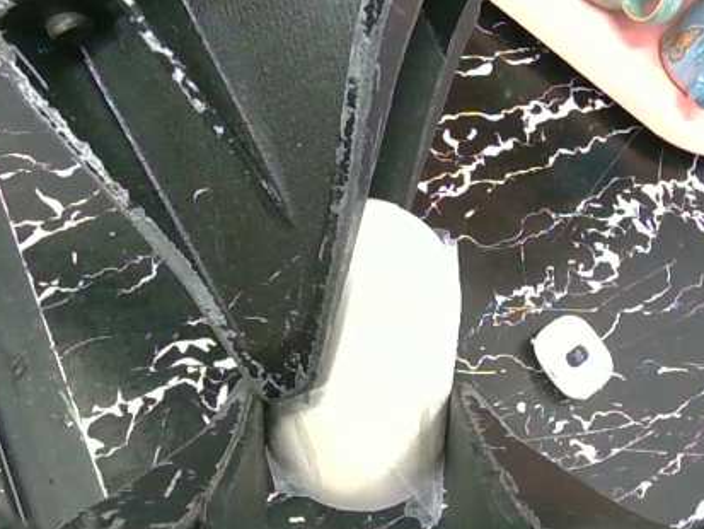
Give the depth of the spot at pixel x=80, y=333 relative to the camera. 15.1in
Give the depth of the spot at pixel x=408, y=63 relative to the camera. 5.2in
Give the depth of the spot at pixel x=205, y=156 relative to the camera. 4.4in
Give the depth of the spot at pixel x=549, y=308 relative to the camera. 18.7in
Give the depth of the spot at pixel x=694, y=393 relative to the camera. 18.8in
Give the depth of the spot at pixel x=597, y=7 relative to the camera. 22.2in
